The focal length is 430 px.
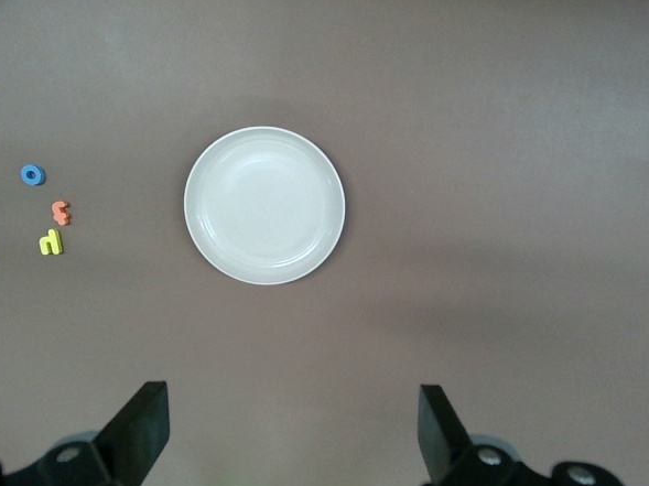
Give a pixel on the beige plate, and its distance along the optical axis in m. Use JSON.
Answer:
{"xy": [264, 204], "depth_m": 0.546}

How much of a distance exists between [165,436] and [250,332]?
1.474ft

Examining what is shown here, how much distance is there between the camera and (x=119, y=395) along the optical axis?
24.24 inches

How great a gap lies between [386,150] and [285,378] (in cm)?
34.6

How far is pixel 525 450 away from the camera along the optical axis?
25.19 inches

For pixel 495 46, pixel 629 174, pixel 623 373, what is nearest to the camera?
pixel 495 46

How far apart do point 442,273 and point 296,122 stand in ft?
0.904

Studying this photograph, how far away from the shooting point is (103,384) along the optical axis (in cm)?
61.1

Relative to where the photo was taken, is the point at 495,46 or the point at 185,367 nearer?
the point at 495,46

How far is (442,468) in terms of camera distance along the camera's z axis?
12.0cm

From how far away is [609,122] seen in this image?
1.742 ft

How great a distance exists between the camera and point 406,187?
21.59 inches

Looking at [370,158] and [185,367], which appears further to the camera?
[185,367]

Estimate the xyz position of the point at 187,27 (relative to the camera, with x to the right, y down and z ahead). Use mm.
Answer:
(-162, -257, 500)

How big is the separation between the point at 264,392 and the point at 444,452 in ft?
1.762

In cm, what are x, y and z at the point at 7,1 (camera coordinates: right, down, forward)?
(-37.0, -28.2, 49.2)

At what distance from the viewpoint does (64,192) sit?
1.791 feet

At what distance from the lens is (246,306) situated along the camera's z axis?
0.585 m
